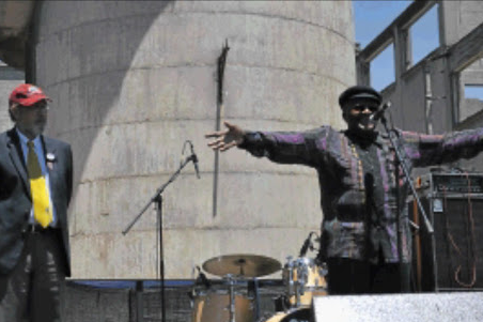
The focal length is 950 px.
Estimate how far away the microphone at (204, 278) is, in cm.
1038.3
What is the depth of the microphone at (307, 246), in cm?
946.1
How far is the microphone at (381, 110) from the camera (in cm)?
460.9
